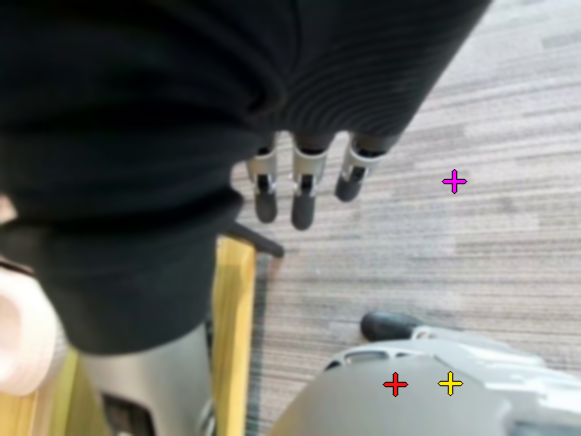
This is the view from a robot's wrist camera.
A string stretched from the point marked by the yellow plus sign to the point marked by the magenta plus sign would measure 0.520 m.
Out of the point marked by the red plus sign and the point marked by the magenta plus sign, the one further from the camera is the point marked by the magenta plus sign.
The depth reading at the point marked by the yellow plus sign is 0.108 m.
